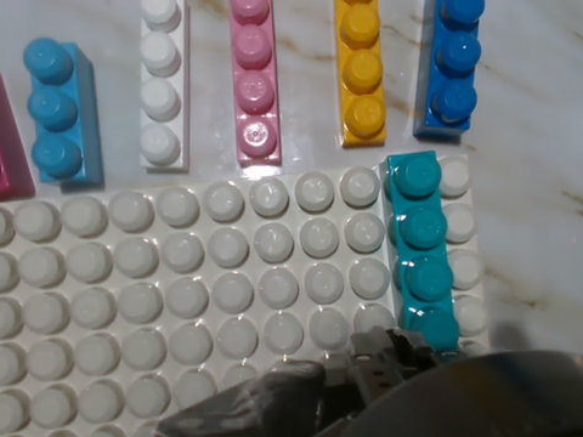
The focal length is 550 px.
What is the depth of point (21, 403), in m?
0.374
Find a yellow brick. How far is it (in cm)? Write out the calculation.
Position in the image: (361, 71)
Opposite edges: (339, 74), (381, 71)
Apparent size = √((381 - 339)² + (74 - 71)²) = 42 px
Actual size ≈ 3.0 cm
Depth = focal length · actual size / apparent size = 550 · 3.0 / 42 = 39.3 cm
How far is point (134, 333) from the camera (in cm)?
37.4
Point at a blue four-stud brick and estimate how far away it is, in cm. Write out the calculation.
Position in the image: (418, 226)
Opposite edges: (397, 255), (444, 249)
Apparent size = √((444 - 397)² + (255 - 249)²) = 47 px
Actual size ≈ 2.9 cm
Depth = focal length · actual size / apparent size = 550 · 2.9 / 47 = 33.9 cm
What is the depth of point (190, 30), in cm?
41.6
